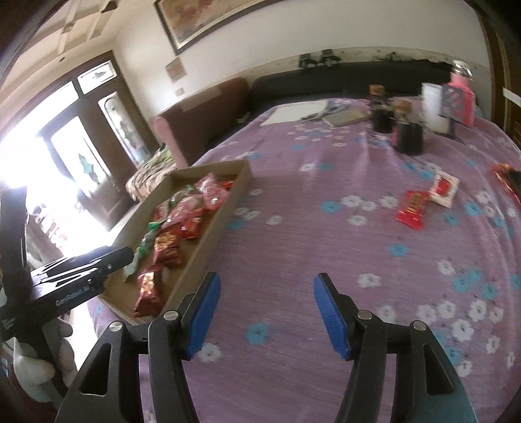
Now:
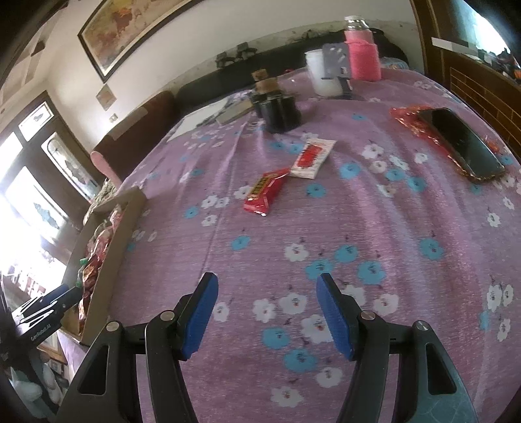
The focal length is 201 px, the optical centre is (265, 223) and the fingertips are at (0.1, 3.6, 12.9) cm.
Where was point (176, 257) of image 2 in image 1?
[321, 251]
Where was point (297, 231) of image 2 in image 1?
[444, 250]
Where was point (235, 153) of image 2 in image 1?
[369, 161]
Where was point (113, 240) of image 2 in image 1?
[220, 212]
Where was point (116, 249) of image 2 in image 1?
[220, 223]
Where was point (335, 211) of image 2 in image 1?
[467, 240]
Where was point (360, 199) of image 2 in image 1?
[481, 235]
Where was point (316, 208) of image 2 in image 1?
[454, 234]
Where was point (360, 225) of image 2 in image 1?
[482, 255]
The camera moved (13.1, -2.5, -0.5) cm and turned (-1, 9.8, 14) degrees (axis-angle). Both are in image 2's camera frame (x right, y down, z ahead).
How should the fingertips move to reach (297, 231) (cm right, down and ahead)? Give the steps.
In image 1: (444, 250)
Lens distortion: too large to triangulate
Estimated depth ≈ 17.9 cm
Right of the camera = (x - centre x) × depth / focal length = (297 - 265) × 17.9 / 201 = 2.8 cm
Down from the camera = (y - centre y) × depth / focal length = (231 - 223) × 17.9 / 201 = 0.7 cm
Offset = (right, down, depth) - fingertips = (2.8, 0.7, 17.9) - (0.1, 3.6, 12.9) = (2.7, -2.9, 5.0) cm
Between the fingers? no
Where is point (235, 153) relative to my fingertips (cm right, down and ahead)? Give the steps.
In image 1: (369, 161)
Lens distortion: too large to triangulate
Estimated depth ≈ 29.9 cm
Right of the camera ≈ -4.7 cm
Down from the camera ≈ -11.0 cm
Offset = (right, down, depth) - fingertips = (-4.7, -11.0, 29.9) - (0.1, 3.6, 12.9) = (-4.8, -14.6, 17.0) cm
Between the fingers? no
